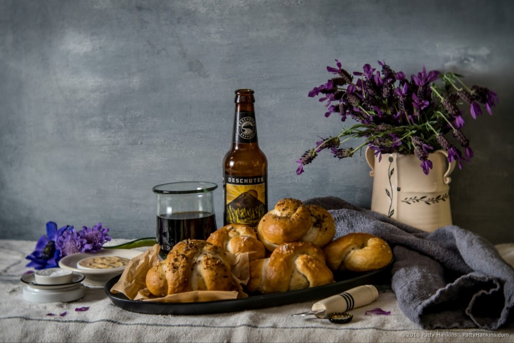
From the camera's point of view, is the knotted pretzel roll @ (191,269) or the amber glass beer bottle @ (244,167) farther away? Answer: The amber glass beer bottle
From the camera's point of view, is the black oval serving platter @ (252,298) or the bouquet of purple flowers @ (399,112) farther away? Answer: The bouquet of purple flowers
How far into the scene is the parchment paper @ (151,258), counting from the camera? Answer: 40.7 in
